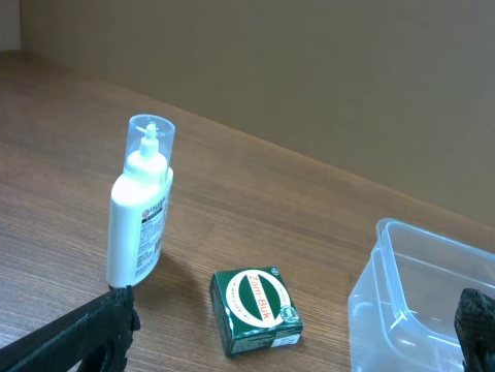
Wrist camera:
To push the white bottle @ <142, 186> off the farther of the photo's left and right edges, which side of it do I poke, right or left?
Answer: left
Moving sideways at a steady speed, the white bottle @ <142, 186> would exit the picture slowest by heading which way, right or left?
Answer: right
